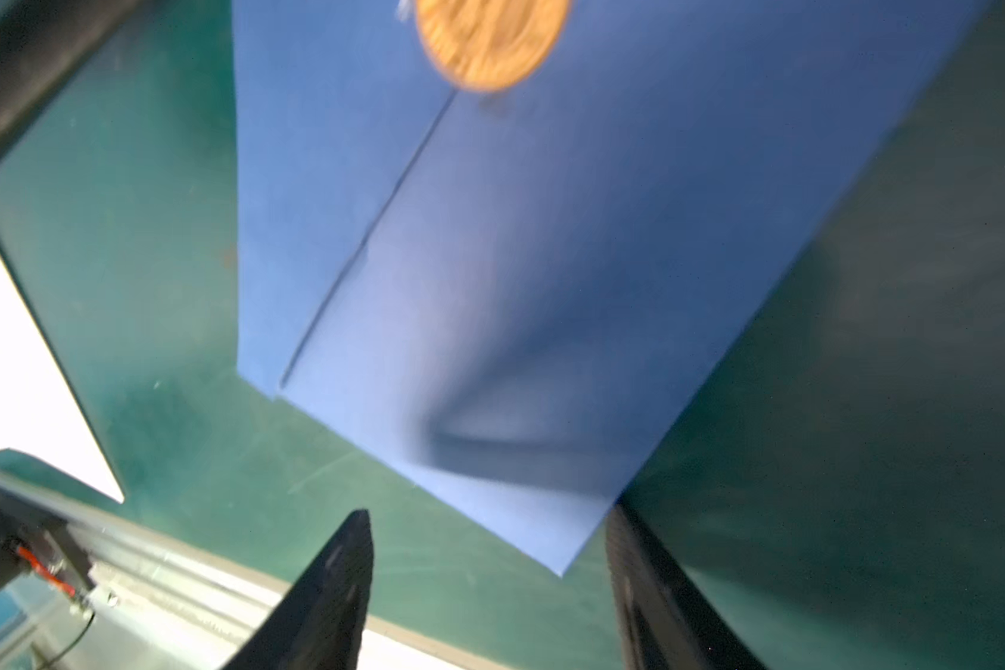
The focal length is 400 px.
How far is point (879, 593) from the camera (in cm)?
7.8
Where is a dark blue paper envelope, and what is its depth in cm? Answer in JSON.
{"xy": [606, 206], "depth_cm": 6.9}
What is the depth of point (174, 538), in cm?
22.3
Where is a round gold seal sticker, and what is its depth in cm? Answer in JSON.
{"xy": [491, 21], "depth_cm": 6.4}
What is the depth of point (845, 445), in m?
0.070
